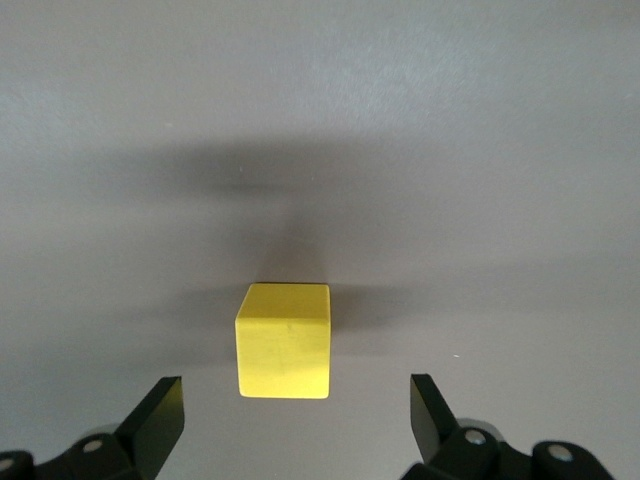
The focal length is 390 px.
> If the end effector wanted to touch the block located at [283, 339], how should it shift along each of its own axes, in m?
Left 0.009 m, up 0.004 m and forward 0.040 m.
